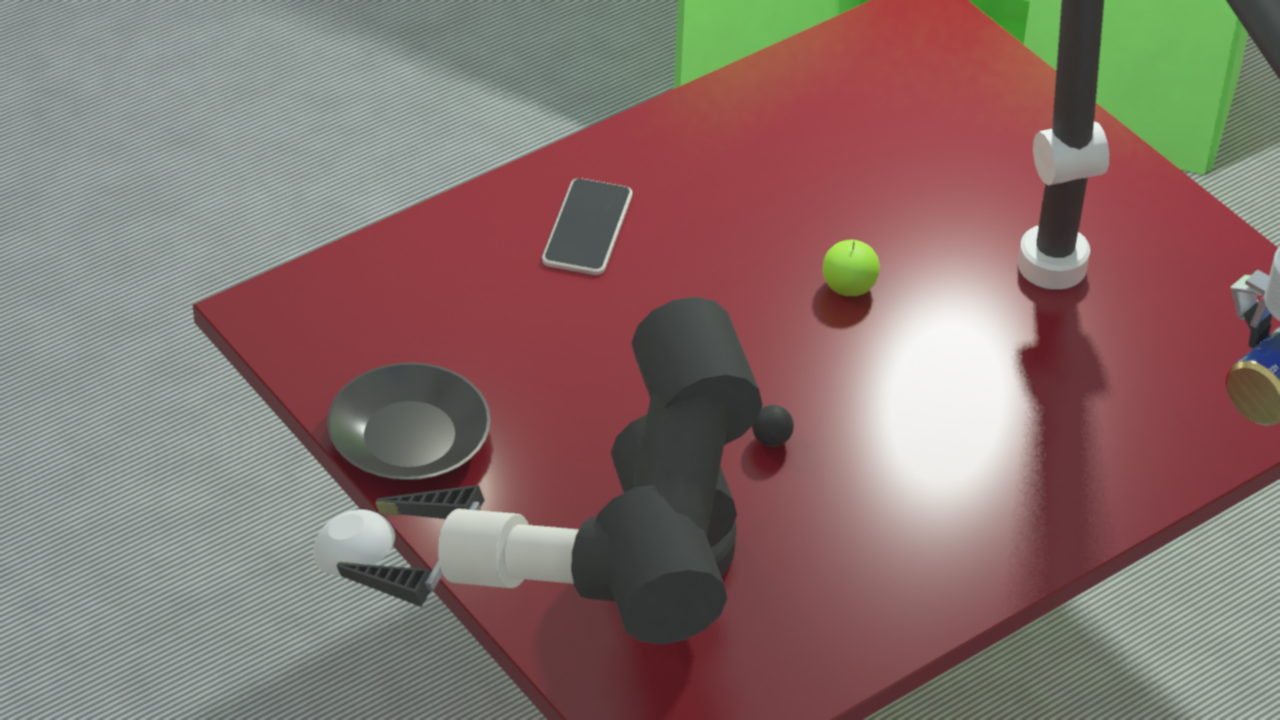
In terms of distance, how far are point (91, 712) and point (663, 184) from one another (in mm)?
941

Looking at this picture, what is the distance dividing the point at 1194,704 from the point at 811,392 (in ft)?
2.651

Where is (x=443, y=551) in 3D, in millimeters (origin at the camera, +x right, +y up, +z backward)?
(-181, -176, -2897)

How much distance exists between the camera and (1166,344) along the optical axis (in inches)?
131.14

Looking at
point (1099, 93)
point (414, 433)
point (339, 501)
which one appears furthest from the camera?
point (1099, 93)

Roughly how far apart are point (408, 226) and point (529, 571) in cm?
66.5

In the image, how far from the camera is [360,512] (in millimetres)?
2989

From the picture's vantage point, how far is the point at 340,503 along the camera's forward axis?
156.51 inches

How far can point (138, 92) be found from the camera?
14.871ft

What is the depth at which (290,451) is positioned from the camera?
4.037 metres

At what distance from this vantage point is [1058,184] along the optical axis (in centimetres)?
330.0

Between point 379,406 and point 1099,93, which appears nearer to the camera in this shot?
point 379,406

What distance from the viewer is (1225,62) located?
4326 millimetres

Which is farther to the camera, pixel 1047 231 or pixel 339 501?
pixel 339 501

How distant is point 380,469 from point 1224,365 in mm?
895

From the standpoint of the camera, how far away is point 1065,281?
3.375m

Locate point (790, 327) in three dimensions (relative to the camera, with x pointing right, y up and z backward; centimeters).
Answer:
(15.9, 3.4, -333.2)
